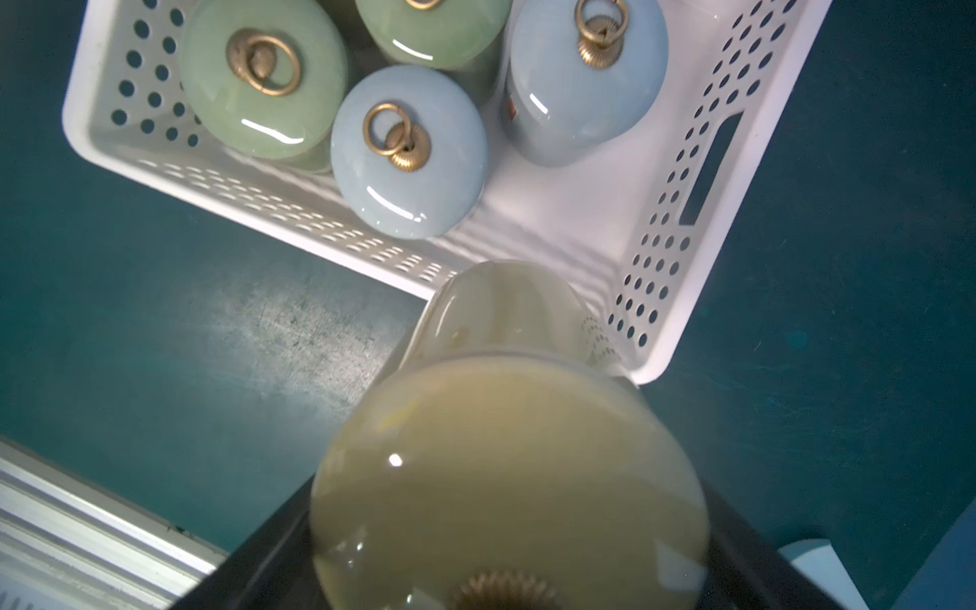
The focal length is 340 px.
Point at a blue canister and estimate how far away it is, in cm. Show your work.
Position in the image: (408, 130)
Edge pixels: (331, 152), (487, 152)
Size in pixels = 487 - 331 = 156 px
True size: about 7.9 cm
Distance from the camera = focal length * true size / size in pixels = 340 * 7.9 / 156 = 17.2 cm
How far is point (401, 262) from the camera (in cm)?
21.4
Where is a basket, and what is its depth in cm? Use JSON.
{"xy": [625, 219], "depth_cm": 27.1}
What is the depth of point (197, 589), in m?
0.049
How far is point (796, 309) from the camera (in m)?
0.288
